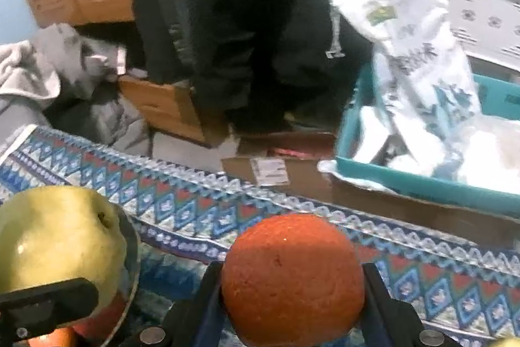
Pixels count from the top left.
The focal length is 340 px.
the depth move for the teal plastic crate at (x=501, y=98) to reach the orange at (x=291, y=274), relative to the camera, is closer
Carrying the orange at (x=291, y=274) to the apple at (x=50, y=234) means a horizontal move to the left in the frame.
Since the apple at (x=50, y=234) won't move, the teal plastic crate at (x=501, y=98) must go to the left in the image to meet it.
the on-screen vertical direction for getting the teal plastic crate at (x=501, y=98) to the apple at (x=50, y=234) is down
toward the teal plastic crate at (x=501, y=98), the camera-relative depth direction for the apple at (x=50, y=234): farther
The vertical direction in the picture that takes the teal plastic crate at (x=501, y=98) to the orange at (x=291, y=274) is down.
